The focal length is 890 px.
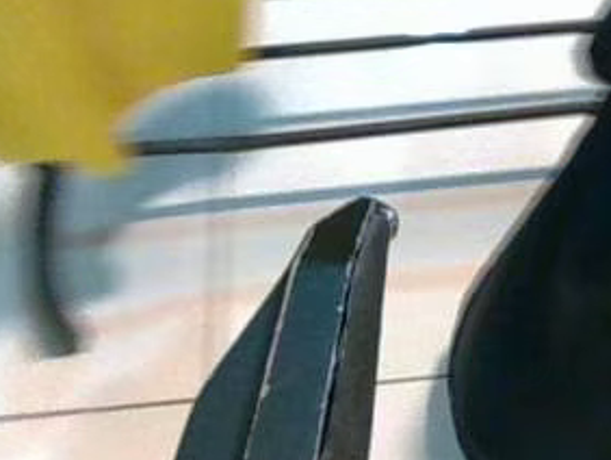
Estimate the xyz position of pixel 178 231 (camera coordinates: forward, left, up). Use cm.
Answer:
(96.9, 13.0, 0.2)

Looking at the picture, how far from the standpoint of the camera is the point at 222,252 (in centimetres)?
95.3

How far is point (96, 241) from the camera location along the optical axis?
97.2 cm

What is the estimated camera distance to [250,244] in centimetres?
95.4

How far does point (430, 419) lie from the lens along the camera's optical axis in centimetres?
86.6

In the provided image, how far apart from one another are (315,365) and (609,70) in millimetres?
349

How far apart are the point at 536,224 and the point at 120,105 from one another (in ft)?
1.24

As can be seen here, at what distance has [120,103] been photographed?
0.74 m

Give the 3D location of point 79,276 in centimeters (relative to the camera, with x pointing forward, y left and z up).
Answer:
(95.7, 22.5, -4.3)

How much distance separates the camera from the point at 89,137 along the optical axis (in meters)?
0.71

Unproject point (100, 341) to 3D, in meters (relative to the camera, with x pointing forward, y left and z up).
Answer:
(0.926, 0.195, -0.105)

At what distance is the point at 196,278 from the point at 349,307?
0.86 m

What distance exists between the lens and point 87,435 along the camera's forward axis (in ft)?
2.92

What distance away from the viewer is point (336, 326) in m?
0.09

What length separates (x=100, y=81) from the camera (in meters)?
0.70
